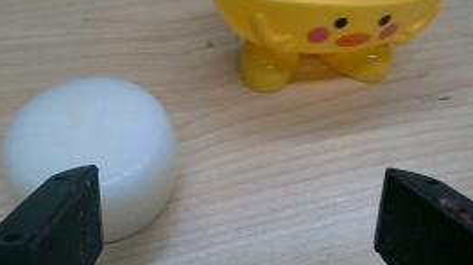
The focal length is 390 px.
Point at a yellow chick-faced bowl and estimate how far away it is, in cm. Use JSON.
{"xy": [332, 9], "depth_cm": 16.6}
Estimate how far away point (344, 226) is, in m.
0.17
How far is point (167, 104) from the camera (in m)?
0.20
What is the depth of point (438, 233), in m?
0.07
